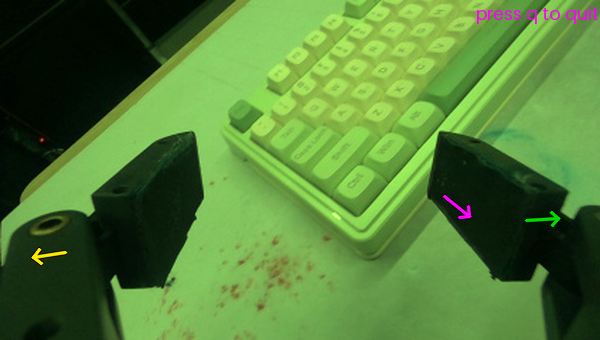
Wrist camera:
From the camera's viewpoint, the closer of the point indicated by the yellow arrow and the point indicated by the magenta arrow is the point indicated by the yellow arrow.
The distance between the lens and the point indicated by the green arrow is 7.1 cm.
